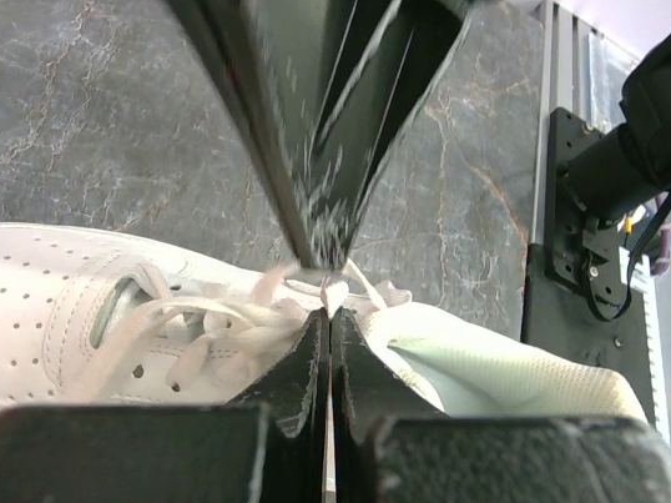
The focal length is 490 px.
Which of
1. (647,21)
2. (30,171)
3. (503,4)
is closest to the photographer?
(30,171)

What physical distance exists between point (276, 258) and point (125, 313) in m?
0.12

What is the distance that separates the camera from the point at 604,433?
33 millimetres

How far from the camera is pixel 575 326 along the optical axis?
0.35 metres

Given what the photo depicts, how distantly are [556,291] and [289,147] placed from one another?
30.4 cm

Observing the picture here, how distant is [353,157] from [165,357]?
0.286 feet

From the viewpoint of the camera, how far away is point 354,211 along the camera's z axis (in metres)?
0.14

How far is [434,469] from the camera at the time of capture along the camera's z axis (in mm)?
31

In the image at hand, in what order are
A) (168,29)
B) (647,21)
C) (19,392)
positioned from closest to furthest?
(19,392), (168,29), (647,21)

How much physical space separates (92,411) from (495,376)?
199mm

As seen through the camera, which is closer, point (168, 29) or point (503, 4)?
point (168, 29)

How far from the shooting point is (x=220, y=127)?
0.31 metres

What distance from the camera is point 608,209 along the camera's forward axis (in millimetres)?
386

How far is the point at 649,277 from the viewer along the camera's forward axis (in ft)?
1.37

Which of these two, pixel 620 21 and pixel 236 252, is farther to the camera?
pixel 620 21

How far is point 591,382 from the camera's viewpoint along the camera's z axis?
0.19m

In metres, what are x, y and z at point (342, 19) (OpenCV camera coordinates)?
(0.002, -0.057, 0.120)

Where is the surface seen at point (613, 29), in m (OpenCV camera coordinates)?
(0.342, -0.273, 0.599)

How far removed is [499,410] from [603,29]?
574 millimetres

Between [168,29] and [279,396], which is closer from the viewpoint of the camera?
[279,396]

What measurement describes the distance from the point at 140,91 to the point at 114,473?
0.995 feet

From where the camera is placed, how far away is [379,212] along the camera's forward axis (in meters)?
0.33

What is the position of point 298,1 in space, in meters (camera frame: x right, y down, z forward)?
(-0.008, -0.056, 0.111)
